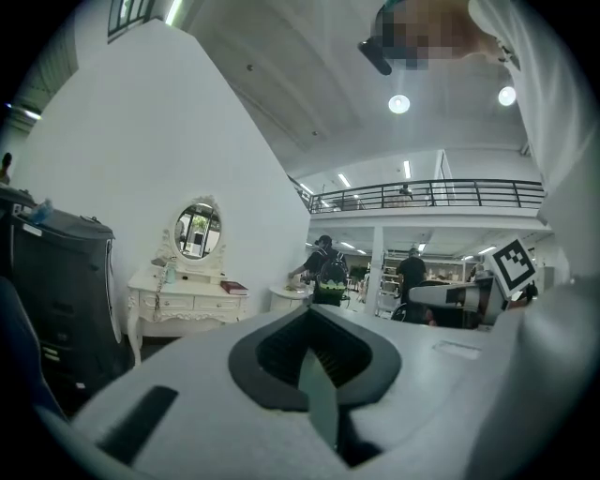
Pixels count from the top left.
Measured from the camera, point 409,232 is 352 centimeters away.
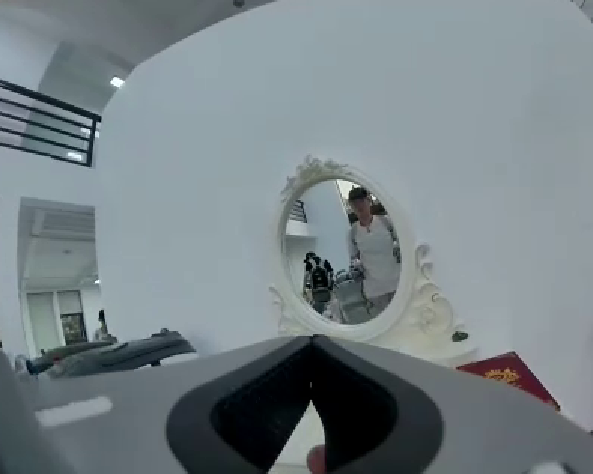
Measured from the camera, point 440,315 is 64 centimeters away.
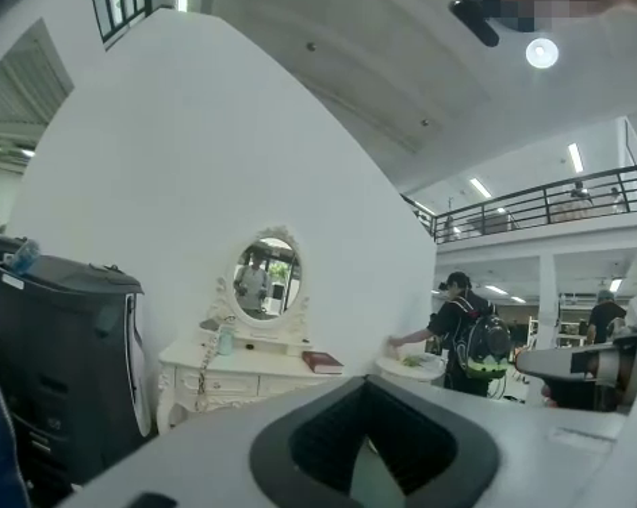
Measured from the camera, point 227,189 is 137 centimeters away.
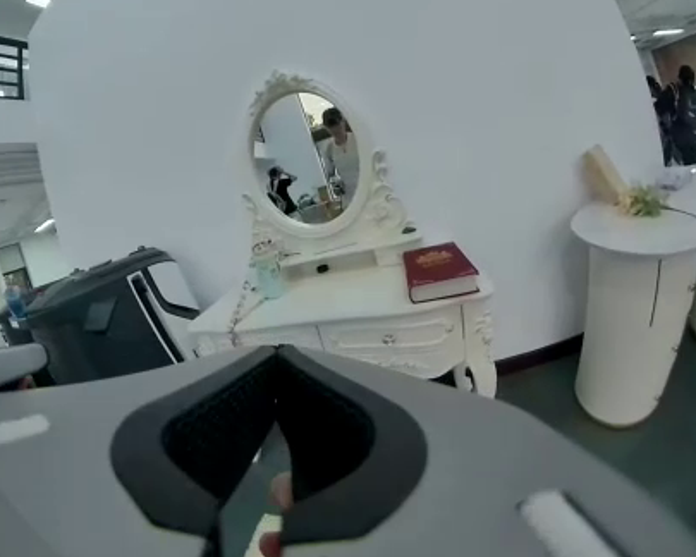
Measured from the camera, point 183,208 is 107 centimeters away.
